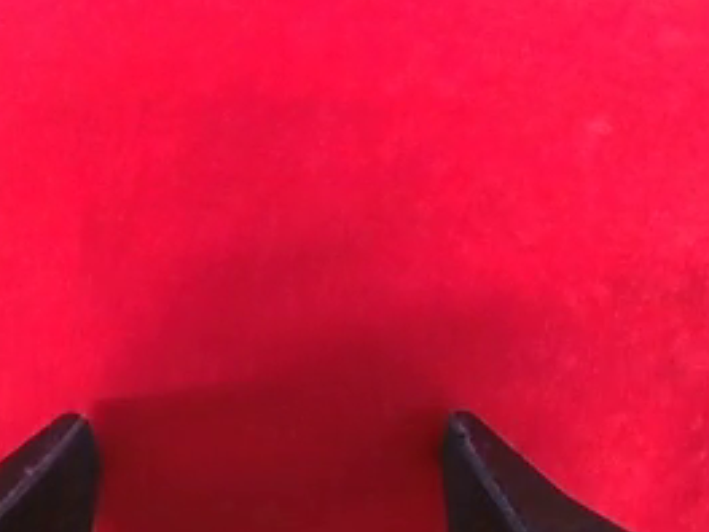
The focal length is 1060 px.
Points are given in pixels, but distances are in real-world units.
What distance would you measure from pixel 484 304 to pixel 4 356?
6.9 cm

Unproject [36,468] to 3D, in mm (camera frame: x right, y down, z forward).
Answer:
(-37, 24, 122)

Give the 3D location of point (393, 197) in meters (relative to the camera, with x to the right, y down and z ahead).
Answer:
(0.005, -0.009, 0.146)

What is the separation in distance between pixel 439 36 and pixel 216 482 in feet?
0.231

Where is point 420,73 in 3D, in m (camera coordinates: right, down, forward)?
(0.009, -0.026, 0.144)

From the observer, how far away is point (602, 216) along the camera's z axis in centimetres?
14.7

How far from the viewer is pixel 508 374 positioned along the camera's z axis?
15.0 cm

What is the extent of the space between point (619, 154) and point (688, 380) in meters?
0.033

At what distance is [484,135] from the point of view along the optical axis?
0.145 m

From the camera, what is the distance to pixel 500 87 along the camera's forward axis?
0.474 ft

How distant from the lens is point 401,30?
0.471ft

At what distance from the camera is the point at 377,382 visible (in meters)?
0.150

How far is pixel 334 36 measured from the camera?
144 mm

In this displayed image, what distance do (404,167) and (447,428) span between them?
0.120 feet

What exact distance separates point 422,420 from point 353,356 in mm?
14

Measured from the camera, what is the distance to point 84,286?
0.487 feet

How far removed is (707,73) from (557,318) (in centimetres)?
3.8

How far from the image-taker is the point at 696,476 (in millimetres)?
152
